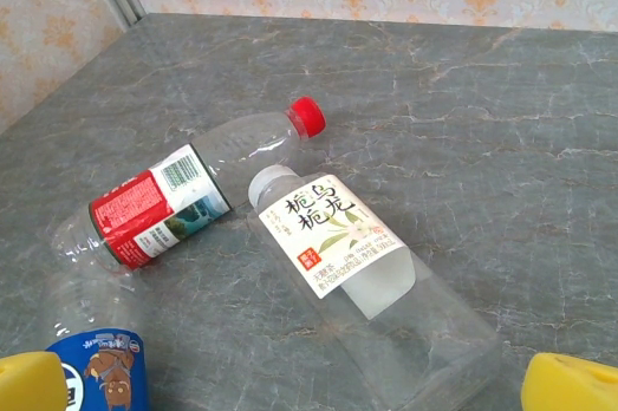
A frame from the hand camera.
Which side of the frame, right or left, would you cut away to lose the red-labelled bottle at 158,206 while keeping the Chinese-lettered bottle at 330,232? left
To swap the Chinese-lettered bottle at 330,232 and the red-labelled bottle at 158,206, which way should someone at the camera slide the red-labelled bottle at 158,206, left or right? right
If this photo were flipped upside down, would the red-labelled bottle at 158,206 appear below the blue-labelled bottle at 99,400? yes
